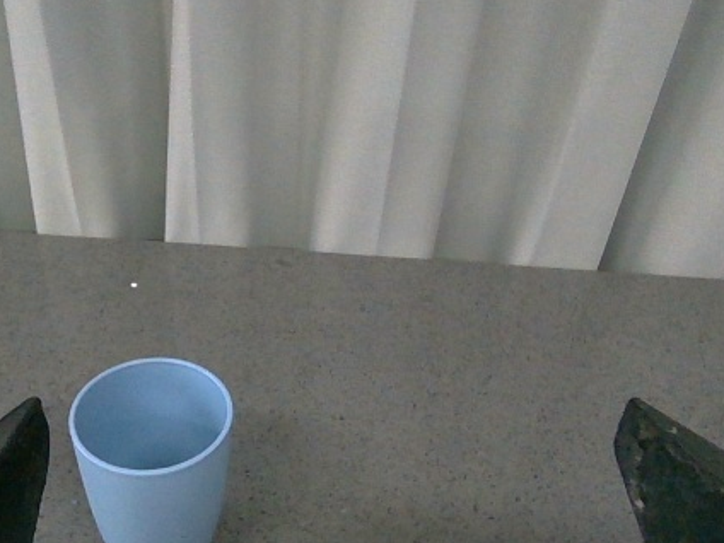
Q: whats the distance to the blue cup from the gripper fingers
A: I estimate 29.7 cm.
